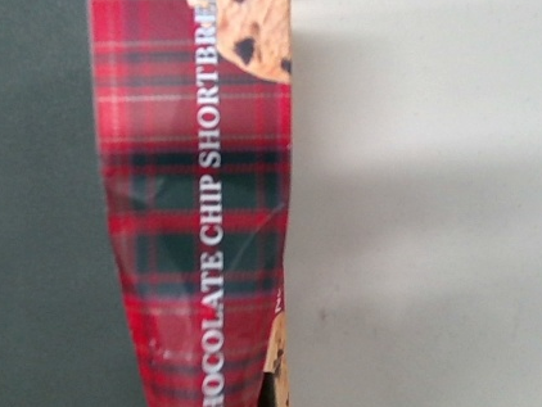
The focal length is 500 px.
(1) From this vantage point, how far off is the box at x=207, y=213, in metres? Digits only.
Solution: 0.093
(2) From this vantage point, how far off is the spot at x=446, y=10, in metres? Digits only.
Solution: 0.163
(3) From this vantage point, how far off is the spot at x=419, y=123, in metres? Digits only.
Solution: 0.168
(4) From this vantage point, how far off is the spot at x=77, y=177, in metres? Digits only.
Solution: 0.169
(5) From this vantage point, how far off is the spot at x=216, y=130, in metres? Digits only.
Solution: 0.093
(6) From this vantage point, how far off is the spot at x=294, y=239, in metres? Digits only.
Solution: 0.173
